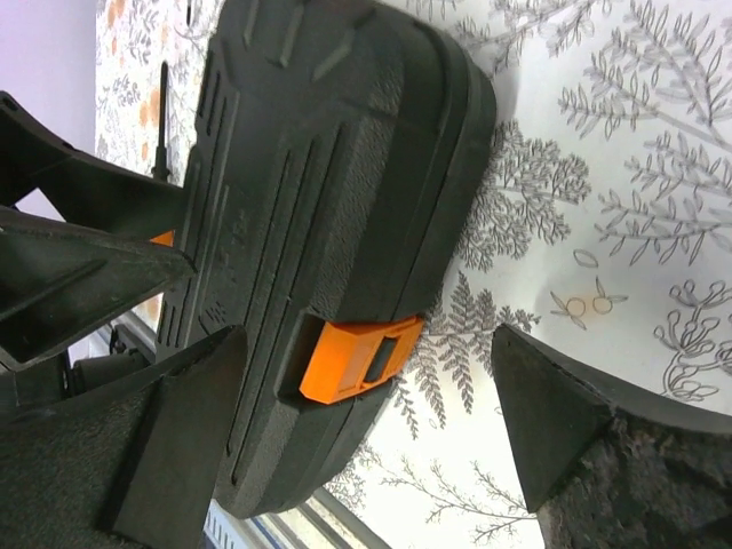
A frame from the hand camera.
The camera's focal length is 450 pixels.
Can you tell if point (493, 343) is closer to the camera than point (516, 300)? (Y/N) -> Y.
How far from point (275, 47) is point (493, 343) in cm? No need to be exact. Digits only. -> 14
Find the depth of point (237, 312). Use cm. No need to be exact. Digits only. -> 20
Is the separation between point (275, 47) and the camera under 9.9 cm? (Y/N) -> N.
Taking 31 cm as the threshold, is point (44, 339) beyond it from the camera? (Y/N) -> N.
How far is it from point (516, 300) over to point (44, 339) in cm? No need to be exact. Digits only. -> 20
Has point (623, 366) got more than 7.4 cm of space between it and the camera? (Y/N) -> Y.
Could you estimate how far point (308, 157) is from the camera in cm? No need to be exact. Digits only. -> 16
